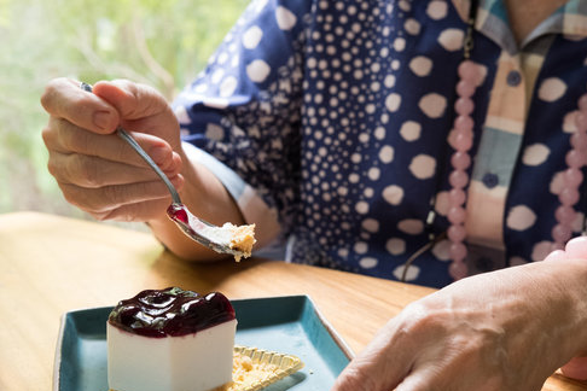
true length of the spoon handle at (143, 155) (centimeters):
9.1
the spoon handle at (143, 155) vs the white cheesecake layer nearer camera:
white cheesecake layer
